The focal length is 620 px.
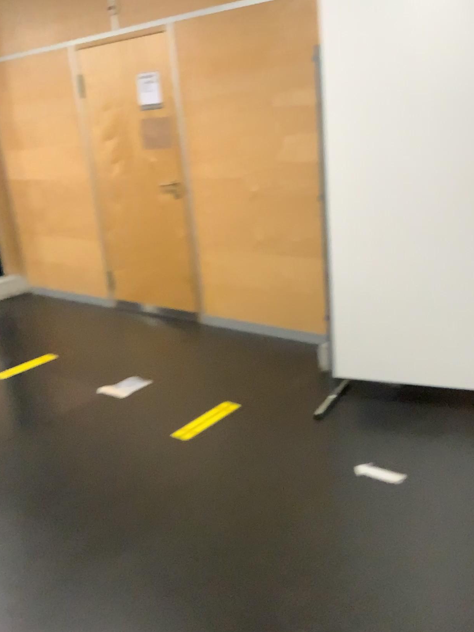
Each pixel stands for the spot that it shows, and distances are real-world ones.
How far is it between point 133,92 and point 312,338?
2.08m

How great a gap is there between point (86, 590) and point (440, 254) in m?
1.96

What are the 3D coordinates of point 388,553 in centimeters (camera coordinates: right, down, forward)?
(51, 80, 208)

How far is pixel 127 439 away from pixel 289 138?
6.63 feet

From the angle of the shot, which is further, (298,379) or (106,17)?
(106,17)

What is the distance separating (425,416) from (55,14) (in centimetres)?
388

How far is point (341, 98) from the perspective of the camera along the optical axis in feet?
8.74

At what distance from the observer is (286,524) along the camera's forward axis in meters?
2.28

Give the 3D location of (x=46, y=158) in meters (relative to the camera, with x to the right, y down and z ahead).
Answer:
(-1.54, -1.27, 5.00)

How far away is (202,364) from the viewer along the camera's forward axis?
3.80 meters

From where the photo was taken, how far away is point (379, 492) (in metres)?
2.41

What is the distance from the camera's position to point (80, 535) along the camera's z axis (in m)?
2.33

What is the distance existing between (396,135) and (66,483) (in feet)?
6.77

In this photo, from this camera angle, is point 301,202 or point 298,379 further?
point 301,202

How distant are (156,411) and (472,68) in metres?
2.17

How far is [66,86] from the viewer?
463 cm

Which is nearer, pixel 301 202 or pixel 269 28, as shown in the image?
pixel 269 28

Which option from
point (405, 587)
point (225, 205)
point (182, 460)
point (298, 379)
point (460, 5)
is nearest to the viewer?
point (405, 587)

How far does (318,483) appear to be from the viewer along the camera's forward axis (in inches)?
98.8

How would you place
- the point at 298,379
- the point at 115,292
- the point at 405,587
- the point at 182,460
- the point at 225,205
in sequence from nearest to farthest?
the point at 405,587, the point at 182,460, the point at 298,379, the point at 225,205, the point at 115,292

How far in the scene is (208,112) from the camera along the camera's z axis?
4.02 meters

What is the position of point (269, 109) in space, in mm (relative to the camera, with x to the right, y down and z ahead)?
(196, -1250, 3734)

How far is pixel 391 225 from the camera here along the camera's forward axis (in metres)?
2.78
